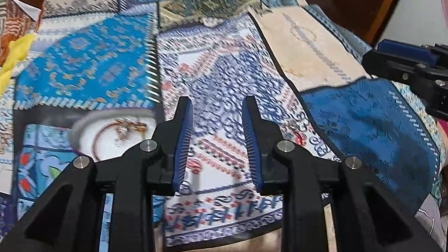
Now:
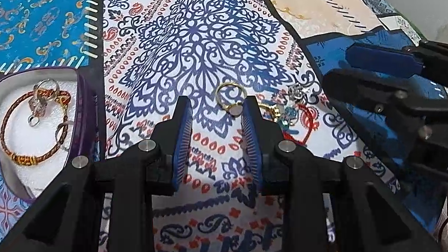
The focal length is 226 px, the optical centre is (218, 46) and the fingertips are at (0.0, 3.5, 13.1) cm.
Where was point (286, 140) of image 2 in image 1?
[285, 140]
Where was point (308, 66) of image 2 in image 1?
[301, 109]
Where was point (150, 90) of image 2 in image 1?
[204, 122]
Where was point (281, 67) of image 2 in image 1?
[283, 110]
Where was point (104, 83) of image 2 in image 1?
[165, 119]
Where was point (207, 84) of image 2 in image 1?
[239, 119]
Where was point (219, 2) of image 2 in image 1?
[245, 67]
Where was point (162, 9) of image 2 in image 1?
[204, 70]
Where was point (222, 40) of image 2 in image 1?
[247, 93]
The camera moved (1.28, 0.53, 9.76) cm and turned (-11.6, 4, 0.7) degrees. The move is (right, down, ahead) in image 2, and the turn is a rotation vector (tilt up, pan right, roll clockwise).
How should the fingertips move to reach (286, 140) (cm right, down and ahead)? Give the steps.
In image 1: (285, 140)
Lens distortion: too large to triangulate
Depth ≈ 8.0 cm
Right of the camera ≈ 2.6 cm
Down from the camera ≈ 3.6 cm
From the fingertips = (right, down, depth) - fingertips = (2.6, 3.6, 8.0) - (0.0, 3.5, 13.1) = (2.6, 0.1, -5.1) cm
Would closing now pinch that exact spot? maybe
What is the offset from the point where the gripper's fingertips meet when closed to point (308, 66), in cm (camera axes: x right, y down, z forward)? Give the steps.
In image 1: (301, 109)
Lens distortion: too large to triangulate
Depth ≈ 15.4 cm
Right of the camera ≈ 6.5 cm
Down from the camera ≈ 1.4 cm
From the fingertips = (right, down, depth) - fingertips = (6.5, 1.4, 15.4) - (0.0, 3.5, 13.1) = (6.5, -2.1, 2.3) cm
Would closing now pinch that exact spot? no
